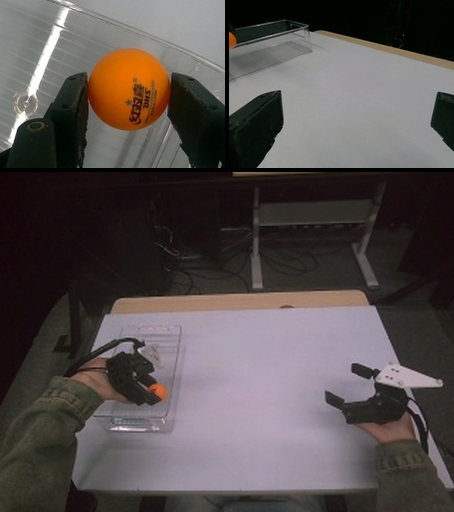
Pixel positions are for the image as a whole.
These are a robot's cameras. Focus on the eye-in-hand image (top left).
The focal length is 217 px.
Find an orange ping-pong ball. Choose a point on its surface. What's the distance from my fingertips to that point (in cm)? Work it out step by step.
Where the fingertips would meet: at (129, 90), depth ≈ 11.4 cm
Orange ping-pong ball: at (128, 88), depth ≈ 7.8 cm
Ahead = object depth − fingertip depth = 7.8 − 11.4 = -3.6 cm
Right of the fingertips ≈ -0.3 cm
Down from the fingertips ≈ -0.3 cm
Distance = √(ahead² + right² + down²) = √((-3.6)² + (-0.3)² + (-0.3)²) = 3.6 cm
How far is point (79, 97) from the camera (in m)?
0.080
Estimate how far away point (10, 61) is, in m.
0.202
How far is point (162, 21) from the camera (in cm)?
19.5
